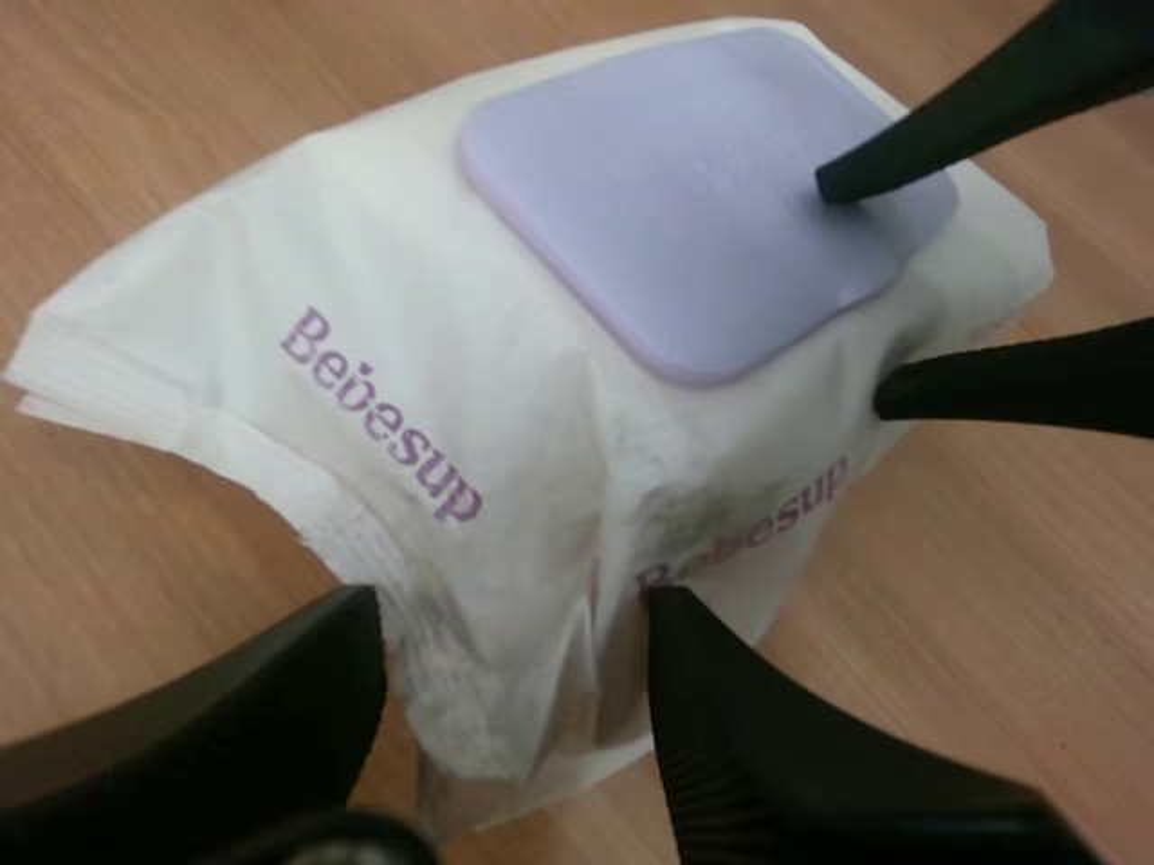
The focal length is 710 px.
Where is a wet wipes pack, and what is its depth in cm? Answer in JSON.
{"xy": [361, 307], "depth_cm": 11.4}
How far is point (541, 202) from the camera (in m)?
0.117
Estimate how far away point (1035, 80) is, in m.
0.101
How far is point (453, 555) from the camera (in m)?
0.122
